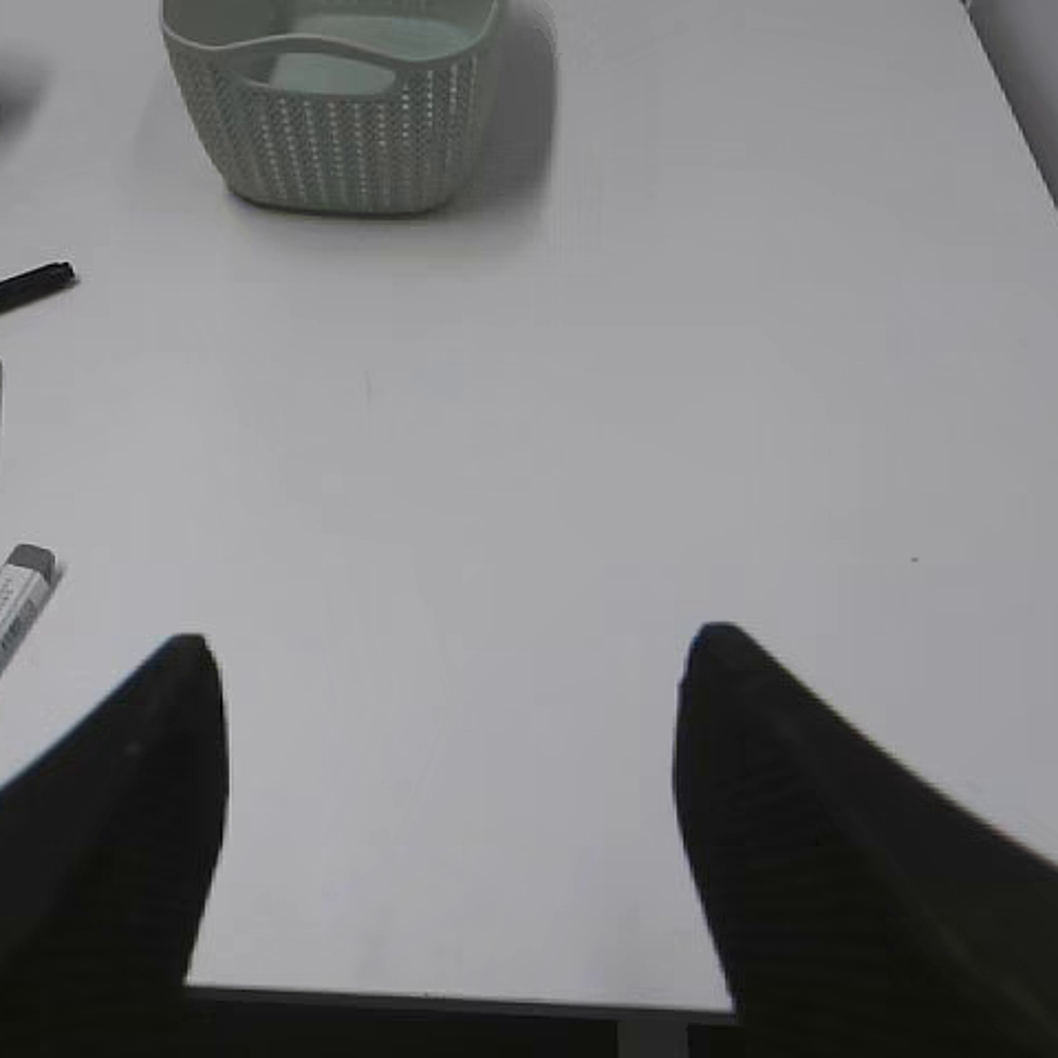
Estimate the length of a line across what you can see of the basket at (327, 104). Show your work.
Physical span: about 13.6 cm
Edge pixels: (188, 106), (490, 106)
Apparent span = 490 - 188 = 302 px
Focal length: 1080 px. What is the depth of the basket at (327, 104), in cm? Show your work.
Depth = focal length * physical span / apparent span = 1080 * 13.6 / 302 = 48.6 cm
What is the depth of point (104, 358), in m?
0.47
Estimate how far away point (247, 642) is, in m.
0.39
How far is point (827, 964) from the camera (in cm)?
8.1
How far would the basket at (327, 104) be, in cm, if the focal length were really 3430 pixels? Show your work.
Depth = focal length * physical span / apparent span = 3430 * 13.6 / 302 = 154.5 cm
